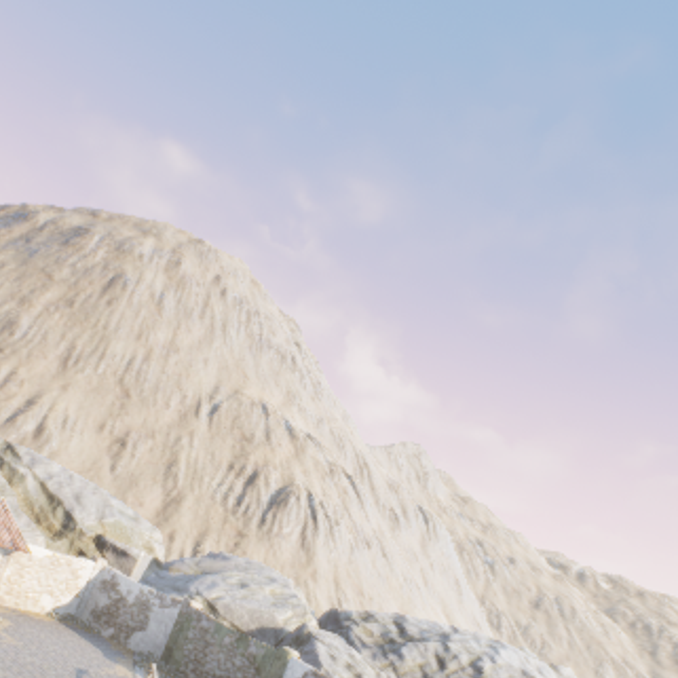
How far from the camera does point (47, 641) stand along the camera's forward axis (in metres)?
24.4

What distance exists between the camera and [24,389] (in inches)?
2354

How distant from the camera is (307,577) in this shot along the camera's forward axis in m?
55.0

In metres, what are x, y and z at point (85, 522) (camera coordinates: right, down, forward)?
(-13.42, 9.75, 33.67)

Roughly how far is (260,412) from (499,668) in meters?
49.7

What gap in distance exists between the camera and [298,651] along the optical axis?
2714 centimetres

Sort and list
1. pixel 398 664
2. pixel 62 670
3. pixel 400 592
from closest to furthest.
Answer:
pixel 62 670 → pixel 398 664 → pixel 400 592

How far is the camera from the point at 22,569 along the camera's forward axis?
28350mm

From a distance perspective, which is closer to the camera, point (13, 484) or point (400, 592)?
point (13, 484)

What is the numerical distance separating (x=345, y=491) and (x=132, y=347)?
2855 cm

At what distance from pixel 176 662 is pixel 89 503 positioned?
1168 centimetres

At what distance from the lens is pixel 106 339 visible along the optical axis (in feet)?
240

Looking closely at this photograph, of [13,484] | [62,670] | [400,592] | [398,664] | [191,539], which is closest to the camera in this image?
[62,670]

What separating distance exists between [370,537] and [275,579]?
3706 centimetres

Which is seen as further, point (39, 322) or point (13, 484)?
point (39, 322)

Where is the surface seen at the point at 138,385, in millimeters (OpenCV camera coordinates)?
(-20998, 5176, 69479)

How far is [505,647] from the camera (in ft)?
114

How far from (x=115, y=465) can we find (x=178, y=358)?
22940mm

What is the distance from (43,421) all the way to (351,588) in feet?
102

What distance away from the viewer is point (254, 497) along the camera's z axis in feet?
200

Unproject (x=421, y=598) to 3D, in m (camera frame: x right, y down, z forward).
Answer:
(9.33, 29.47, 72.86)

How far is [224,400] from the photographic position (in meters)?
76.8
